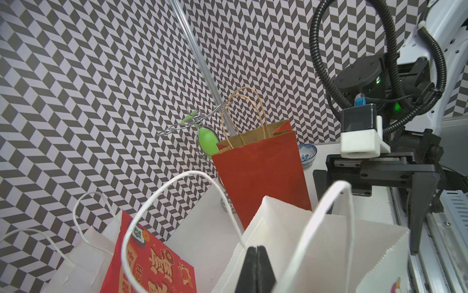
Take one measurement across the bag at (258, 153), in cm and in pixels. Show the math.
Real span ≈ 19.7 cm
Edge pixels: (214, 165), (297, 143)
Span in pixels = √((297 - 214)² + (165 - 143)²) = 86 px
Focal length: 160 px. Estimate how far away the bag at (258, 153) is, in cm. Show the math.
Depth = focal length × real span / span in pixels = 160 × 19.7 / 86 = 36.7 cm
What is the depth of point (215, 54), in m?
0.762
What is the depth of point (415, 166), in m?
0.187
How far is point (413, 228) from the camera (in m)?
0.172
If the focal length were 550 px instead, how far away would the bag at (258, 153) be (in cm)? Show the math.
Depth = focal length × real span / span in pixels = 550 × 19.7 / 86 = 126.0 cm
